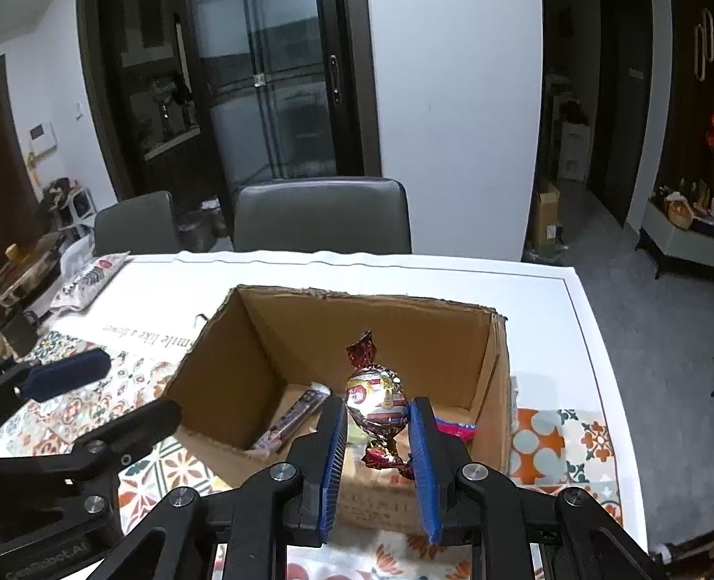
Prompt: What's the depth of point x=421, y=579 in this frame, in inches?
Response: 8.1 in

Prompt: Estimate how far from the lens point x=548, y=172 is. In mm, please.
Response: 2821 mm

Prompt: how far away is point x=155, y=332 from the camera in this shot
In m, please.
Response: 0.506 m

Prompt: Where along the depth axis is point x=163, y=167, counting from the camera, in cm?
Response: 189.3 cm

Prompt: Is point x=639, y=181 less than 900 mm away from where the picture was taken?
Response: no

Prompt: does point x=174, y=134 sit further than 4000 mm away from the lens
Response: no

